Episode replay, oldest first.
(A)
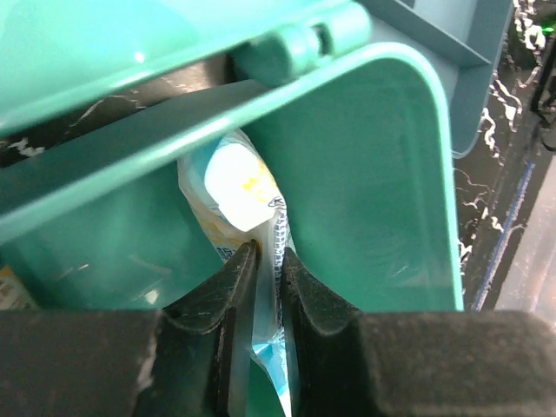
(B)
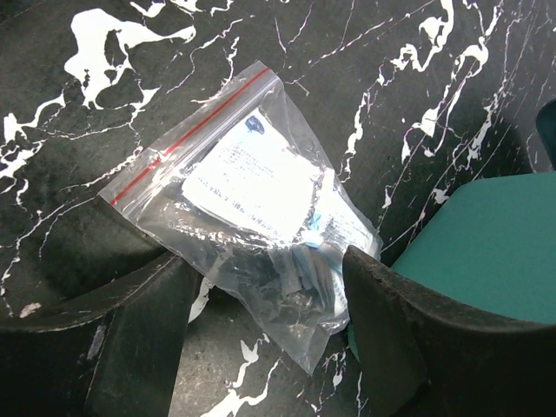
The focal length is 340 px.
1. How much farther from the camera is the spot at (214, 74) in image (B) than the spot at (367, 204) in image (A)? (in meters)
0.04 m
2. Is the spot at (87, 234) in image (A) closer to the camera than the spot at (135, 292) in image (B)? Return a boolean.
false
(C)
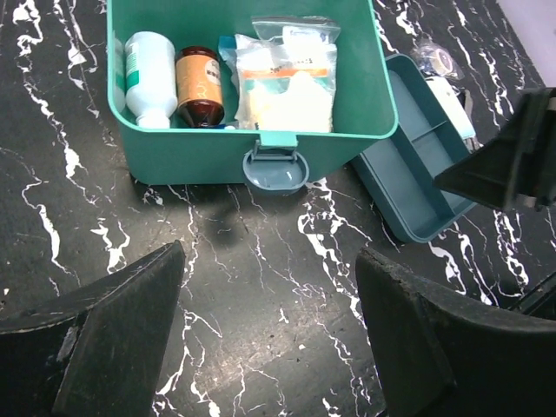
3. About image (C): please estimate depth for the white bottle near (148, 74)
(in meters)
0.30 m
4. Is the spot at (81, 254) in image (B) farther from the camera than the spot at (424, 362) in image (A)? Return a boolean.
true
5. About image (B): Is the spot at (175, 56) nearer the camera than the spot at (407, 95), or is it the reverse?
the spot at (175, 56)
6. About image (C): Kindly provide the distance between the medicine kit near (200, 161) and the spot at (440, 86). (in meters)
0.39 m
